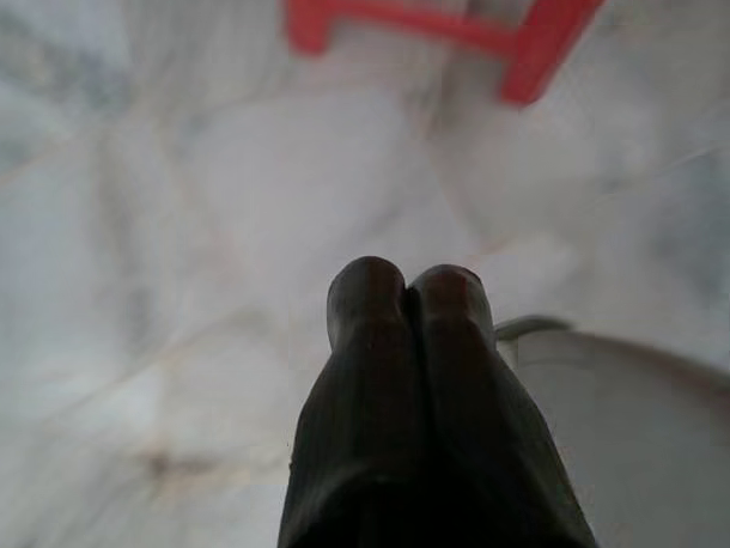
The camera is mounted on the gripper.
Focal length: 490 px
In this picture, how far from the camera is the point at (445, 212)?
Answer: It's roughly 64.1cm from the lens.
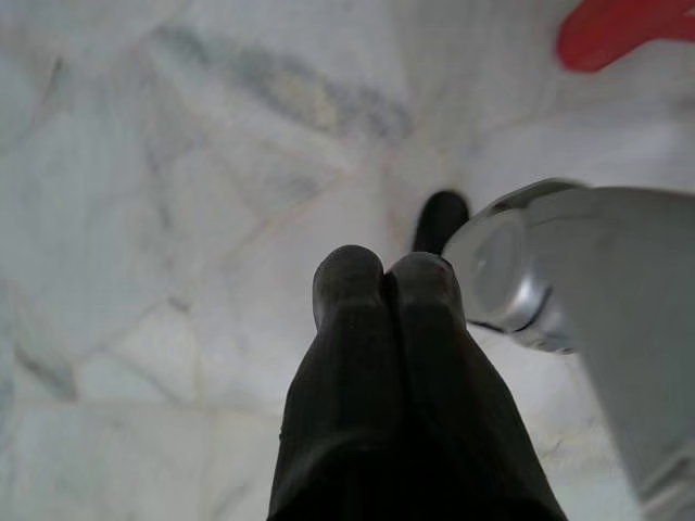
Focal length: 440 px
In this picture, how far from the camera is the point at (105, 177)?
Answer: It's roughly 64.7cm from the lens.
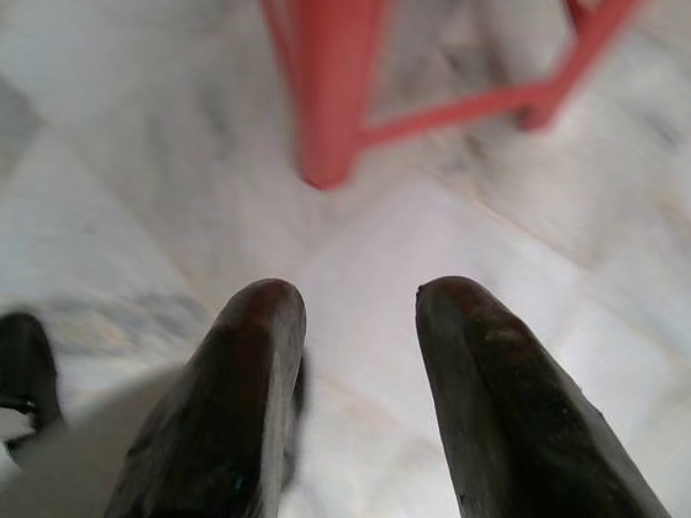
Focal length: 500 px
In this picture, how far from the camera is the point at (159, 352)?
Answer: It's roughly 63.5cm from the lens.
